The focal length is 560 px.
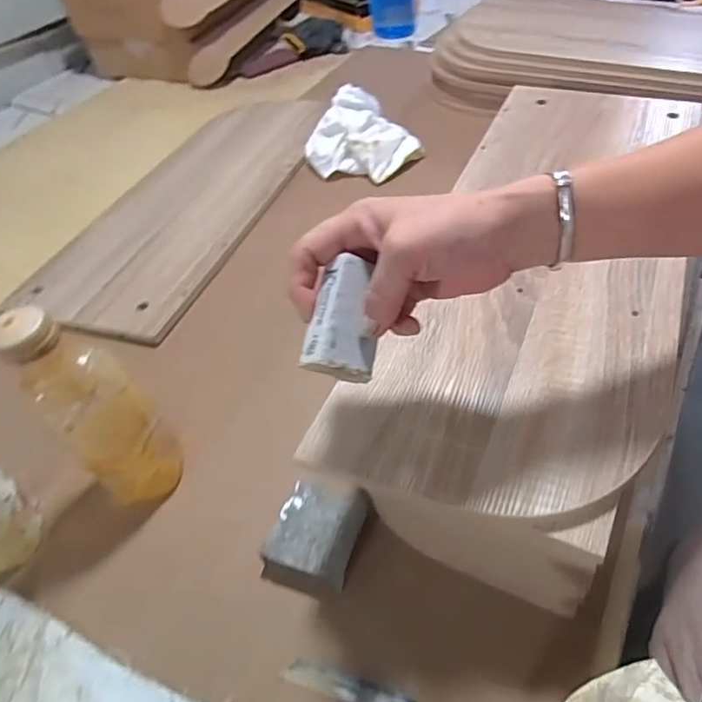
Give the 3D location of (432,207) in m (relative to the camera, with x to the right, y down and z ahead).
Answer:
(0.046, -0.078, 0.297)

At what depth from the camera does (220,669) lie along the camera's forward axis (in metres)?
0.445

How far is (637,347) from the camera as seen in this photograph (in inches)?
15.92

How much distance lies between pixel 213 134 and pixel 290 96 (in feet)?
0.603

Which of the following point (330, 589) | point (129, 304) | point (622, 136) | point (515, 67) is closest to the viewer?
point (330, 589)

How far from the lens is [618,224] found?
301 mm

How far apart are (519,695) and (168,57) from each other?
125.0cm

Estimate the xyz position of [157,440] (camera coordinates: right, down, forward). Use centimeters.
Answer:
(-16.1, 7.7, 52.9)

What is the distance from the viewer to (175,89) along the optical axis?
1204 millimetres

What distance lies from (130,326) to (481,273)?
50.7 cm

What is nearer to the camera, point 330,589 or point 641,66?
point 330,589

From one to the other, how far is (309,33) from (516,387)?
1.089 meters

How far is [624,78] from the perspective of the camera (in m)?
0.786

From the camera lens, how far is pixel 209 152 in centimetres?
98.5

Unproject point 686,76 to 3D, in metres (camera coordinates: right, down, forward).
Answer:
(0.502, -0.409, 0.755)

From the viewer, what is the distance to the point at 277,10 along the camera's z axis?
1.270 meters

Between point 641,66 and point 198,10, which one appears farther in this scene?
point 198,10

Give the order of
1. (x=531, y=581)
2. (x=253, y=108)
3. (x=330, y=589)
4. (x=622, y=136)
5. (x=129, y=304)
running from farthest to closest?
1. (x=253, y=108)
2. (x=129, y=304)
3. (x=622, y=136)
4. (x=330, y=589)
5. (x=531, y=581)

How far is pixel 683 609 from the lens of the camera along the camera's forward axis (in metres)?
0.360

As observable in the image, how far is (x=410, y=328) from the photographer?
0.336 meters

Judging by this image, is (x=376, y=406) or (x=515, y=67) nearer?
(x=376, y=406)

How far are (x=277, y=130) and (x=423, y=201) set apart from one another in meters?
0.785

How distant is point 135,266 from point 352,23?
94.9 cm
